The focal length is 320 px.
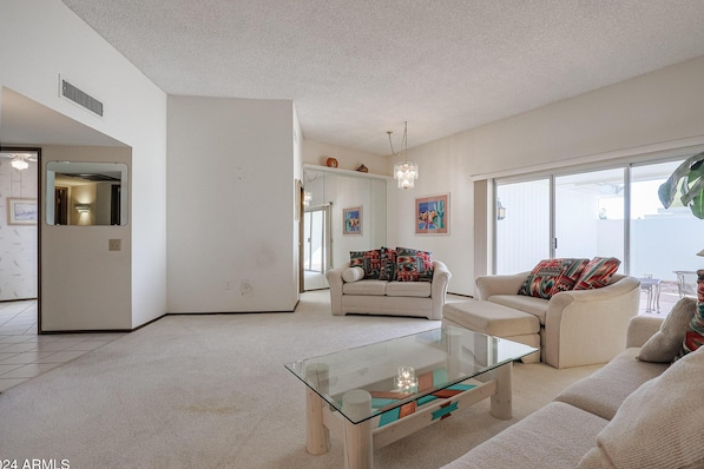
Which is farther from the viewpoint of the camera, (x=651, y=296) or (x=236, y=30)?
(x=651, y=296)

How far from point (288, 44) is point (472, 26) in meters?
1.67

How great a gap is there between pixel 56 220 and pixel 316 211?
403 cm

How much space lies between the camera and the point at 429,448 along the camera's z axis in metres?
1.58

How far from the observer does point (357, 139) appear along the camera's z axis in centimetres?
604

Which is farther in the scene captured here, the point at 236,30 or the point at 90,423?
the point at 236,30

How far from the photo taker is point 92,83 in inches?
119

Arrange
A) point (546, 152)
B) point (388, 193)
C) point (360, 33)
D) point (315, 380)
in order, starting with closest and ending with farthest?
point (315, 380), point (360, 33), point (546, 152), point (388, 193)

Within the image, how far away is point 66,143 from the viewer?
3486 millimetres

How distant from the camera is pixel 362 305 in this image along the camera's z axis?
429 cm

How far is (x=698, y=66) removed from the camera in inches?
122

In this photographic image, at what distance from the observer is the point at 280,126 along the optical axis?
14.6 feet

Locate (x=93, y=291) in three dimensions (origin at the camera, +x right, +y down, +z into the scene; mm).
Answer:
(-2808, 625, 3593)

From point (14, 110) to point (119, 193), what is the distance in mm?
1160

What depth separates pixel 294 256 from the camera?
462 centimetres

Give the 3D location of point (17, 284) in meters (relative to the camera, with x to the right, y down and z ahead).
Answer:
(-5.24, 0.79, 5.21)

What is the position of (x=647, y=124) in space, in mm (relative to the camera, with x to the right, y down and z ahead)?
(3251, -1208, 3423)

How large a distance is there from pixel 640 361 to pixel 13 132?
511 cm

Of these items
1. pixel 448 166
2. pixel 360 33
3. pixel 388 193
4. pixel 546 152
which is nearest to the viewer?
pixel 360 33

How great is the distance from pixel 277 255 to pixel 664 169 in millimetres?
4714

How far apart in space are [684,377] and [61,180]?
16.2 ft

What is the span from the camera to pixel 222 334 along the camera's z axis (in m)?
3.52
